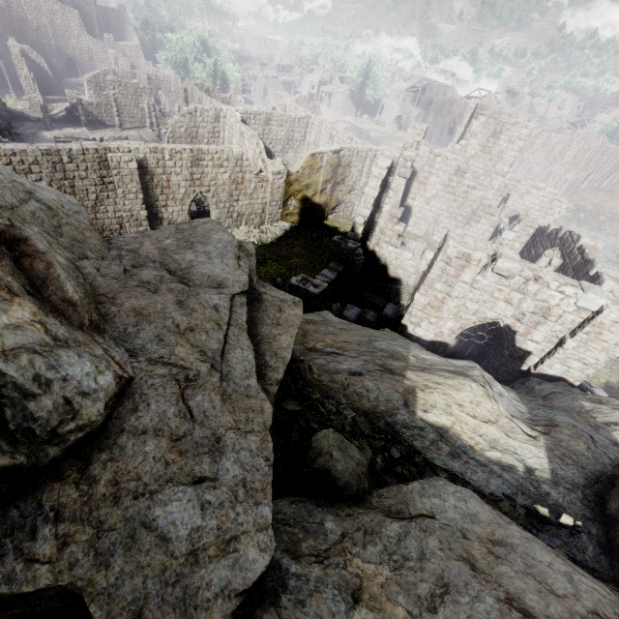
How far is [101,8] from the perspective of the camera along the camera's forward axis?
59719 mm

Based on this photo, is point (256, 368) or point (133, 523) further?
point (256, 368)

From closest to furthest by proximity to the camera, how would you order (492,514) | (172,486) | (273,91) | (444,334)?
(172,486) < (492,514) < (444,334) < (273,91)

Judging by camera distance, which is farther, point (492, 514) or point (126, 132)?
point (126, 132)

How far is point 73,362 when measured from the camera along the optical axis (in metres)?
2.62

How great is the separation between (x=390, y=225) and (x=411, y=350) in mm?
14901

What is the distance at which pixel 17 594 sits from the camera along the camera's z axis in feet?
5.79

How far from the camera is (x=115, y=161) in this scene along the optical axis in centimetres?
1705

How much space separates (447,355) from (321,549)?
1583 cm

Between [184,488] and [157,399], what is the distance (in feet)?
2.75

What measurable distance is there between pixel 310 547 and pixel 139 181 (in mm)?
20901

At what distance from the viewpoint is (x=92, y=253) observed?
5195mm

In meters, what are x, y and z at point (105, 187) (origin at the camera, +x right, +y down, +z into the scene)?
(-11.75, -7.06, 17.86)

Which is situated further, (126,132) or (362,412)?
(126,132)

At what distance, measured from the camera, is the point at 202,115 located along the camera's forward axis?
26656mm

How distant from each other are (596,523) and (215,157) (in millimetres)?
22756

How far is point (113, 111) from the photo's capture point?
38531mm

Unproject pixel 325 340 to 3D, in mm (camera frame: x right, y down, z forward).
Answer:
(383, 754, 7422)

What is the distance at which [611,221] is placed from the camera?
44.4 m

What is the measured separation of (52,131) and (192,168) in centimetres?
2768

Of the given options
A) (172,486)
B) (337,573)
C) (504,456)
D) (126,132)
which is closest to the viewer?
(172,486)

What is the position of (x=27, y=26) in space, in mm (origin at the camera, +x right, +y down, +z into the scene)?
(-45860, -46017, 50344)

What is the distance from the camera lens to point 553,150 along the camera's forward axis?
1827 inches
